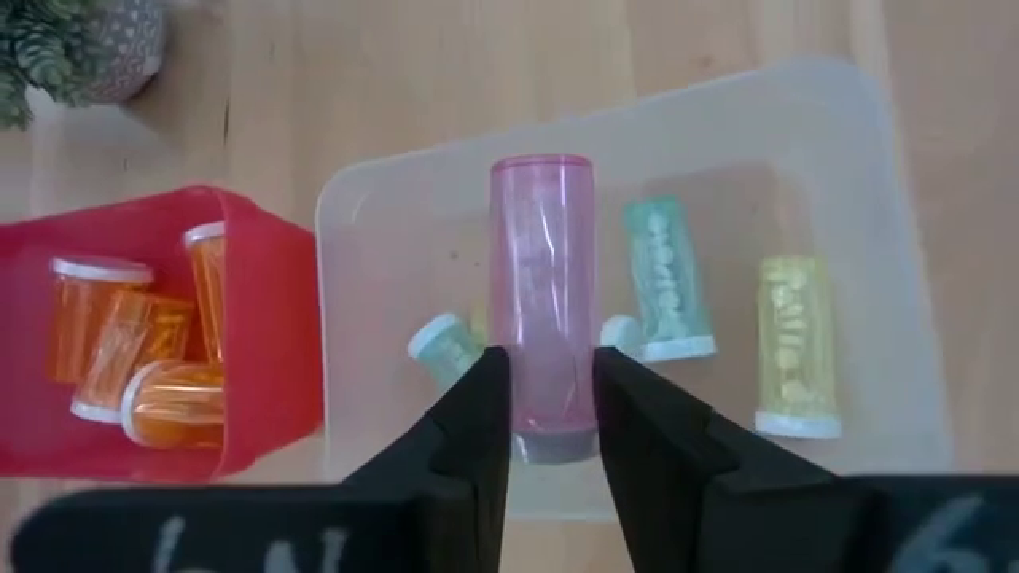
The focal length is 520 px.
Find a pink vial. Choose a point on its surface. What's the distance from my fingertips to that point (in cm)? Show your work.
Where the fingertips would meet: at (558, 373), depth: about 10.9 cm
Pink vial: at (542, 287), depth: about 12.2 cm
Ahead = object depth - fingertip depth = 12.2 - 10.9 = 1.3 cm
Right of the fingertips: about -0.3 cm
Down from the fingertips: about -1.8 cm
Straight-line distance = sqrt(ahead^2 + right^2 + down^2) = sqrt(1.3^2 + (-0.3)^2 + (-1.8)^2) = 2.2 cm
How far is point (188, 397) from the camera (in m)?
0.24
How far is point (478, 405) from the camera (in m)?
0.08
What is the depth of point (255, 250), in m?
0.23
